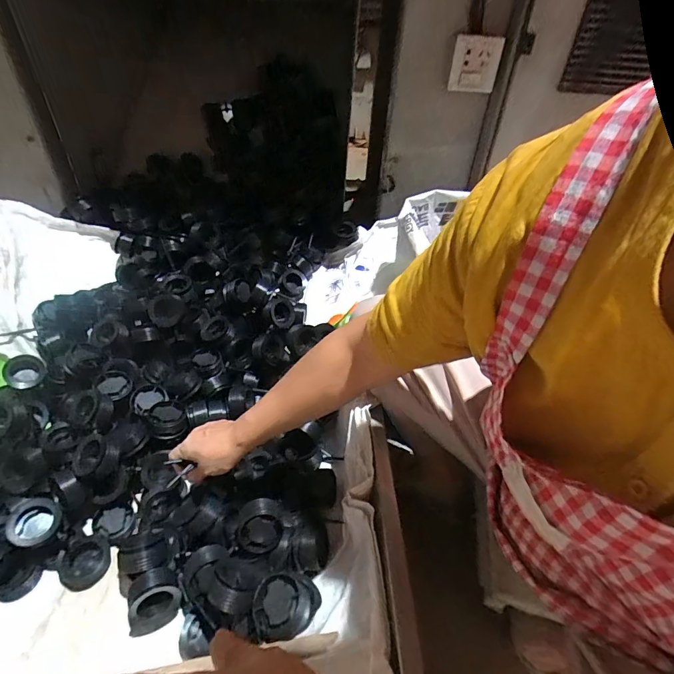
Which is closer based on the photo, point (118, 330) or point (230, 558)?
point (230, 558)

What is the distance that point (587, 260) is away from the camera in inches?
8.41

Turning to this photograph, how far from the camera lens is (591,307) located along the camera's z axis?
20.6 cm

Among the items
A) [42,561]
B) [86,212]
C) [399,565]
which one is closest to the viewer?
[399,565]

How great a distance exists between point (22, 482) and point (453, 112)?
43.85 inches

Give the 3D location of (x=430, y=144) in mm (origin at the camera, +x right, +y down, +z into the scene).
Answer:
(229, -471, 957)

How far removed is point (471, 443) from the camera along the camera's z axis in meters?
0.500

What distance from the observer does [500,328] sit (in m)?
0.276

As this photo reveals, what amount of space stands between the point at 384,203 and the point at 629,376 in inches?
32.32

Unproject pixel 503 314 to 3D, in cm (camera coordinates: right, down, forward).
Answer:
(11.3, -1.5, 26.5)

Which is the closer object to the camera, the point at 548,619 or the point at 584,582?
the point at 584,582

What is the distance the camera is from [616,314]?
0.195 meters

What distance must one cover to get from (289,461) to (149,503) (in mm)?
216

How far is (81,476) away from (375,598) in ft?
1.447

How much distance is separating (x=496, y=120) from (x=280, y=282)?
1.817ft

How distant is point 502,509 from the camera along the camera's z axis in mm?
390

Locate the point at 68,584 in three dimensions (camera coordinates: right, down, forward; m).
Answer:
(-0.368, 0.338, 0.534)

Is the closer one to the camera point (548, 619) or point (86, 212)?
point (548, 619)

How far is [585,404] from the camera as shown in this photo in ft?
0.789

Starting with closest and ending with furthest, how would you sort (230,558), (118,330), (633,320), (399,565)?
(633,320)
(399,565)
(230,558)
(118,330)

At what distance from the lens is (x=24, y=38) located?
0.785m

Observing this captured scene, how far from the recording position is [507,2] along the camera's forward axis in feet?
2.322

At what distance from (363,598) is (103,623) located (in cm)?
35.6
